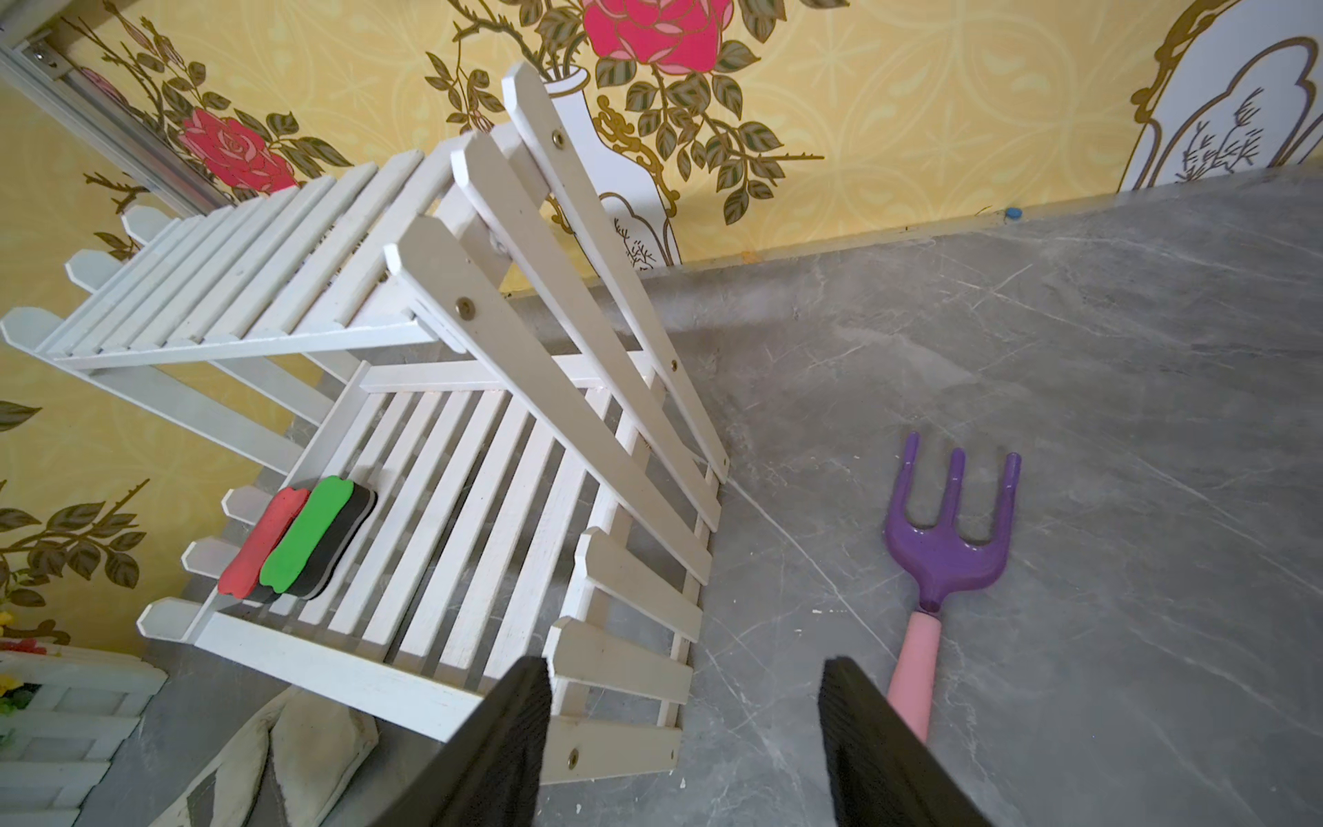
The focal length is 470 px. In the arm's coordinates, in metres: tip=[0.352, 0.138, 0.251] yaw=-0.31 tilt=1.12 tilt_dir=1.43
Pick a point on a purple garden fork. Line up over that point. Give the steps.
Purple garden fork: pixel (945, 546)
Going straight down, the gripper lands at: (807, 749)
Offset right in the picture ≈ 0.106 m
Offset up in the picture ≈ 0.104 m
Picture right, in the arm's axes = (cos(yaw), sin(yaw)) = (cos(-0.31), sin(-0.31)) = (0.952, -0.305)
Picture up, in the arm's axes = (-sin(yaw), cos(yaw)) = (0.305, 0.952)
Move = offset right × picture right + offset up × picture up = 0.106 × (0.952, -0.305) + 0.104 × (0.305, 0.952) = (0.133, 0.067) m
Goal = tip + move = (0.352, 0.138) + (0.133, 0.067) = (0.485, 0.205) m
Distance to move = √(0.133² + 0.067²) = 0.149 m
Lined up to begin with (within 0.02 m)? 0.149 ≥ 0.02, so no
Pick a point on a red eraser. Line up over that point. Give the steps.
Red eraser: pixel (260, 532)
Going straight down, the gripper lands at: (807, 749)
Offset right in the picture ≈ -0.330 m
Offset up in the picture ≈ 0.107 m
Picture right, in the arm's axes = (cos(yaw), sin(yaw)) = (cos(-0.31), sin(-0.31)) = (0.952, -0.305)
Picture up, in the arm's axes = (-sin(yaw), cos(yaw)) = (0.305, 0.952)
Move = offset right × picture right + offset up × picture up = -0.330 × (0.952, -0.305) + 0.107 × (0.305, 0.952) = (-0.282, 0.203) m
Goal = tip + move = (0.352, 0.138) + (-0.282, 0.203) = (0.070, 0.341) m
Distance to move = √((-0.282)² + 0.203²) = 0.347 m
Lined up to begin with (within 0.02 m)? 0.347 ≥ 0.02, so no
